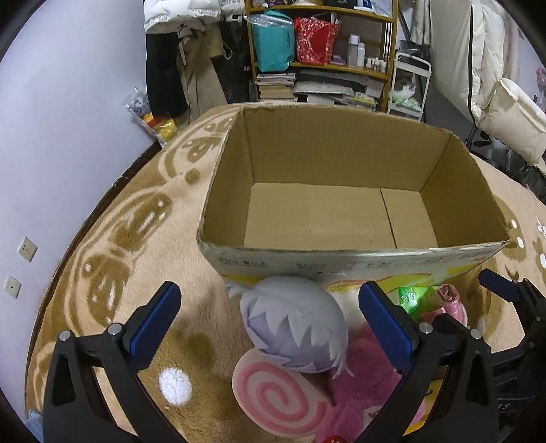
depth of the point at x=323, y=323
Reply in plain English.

The depth of the point at x=323, y=323 is 8.4 cm.

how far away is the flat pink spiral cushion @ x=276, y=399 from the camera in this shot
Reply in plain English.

The camera sees the flat pink spiral cushion @ x=276, y=399 at a depth of 10.0 cm.

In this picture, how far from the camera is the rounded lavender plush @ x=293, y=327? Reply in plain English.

Judging by eye, the rounded lavender plush @ x=293, y=327 is 8.1 cm from the camera.

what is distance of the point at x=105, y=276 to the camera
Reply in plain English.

The point at x=105, y=276 has a depth from the camera of 20.8 cm.

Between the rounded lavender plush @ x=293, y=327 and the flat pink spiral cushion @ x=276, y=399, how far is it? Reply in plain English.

Measured point to point, the flat pink spiral cushion @ x=276, y=399 and the rounded lavender plush @ x=293, y=327 are 7.1 cm apart.

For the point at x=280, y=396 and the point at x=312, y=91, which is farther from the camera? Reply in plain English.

Comparing the point at x=280, y=396 with the point at x=312, y=91, the object at greater depth is the point at x=312, y=91.

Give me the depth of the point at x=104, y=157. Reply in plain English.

In this image, the depth of the point at x=104, y=157 is roughly 77.9 cm.

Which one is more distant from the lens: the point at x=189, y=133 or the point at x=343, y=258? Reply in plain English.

Comparing the point at x=189, y=133 with the point at x=343, y=258, the object at greater depth is the point at x=189, y=133.

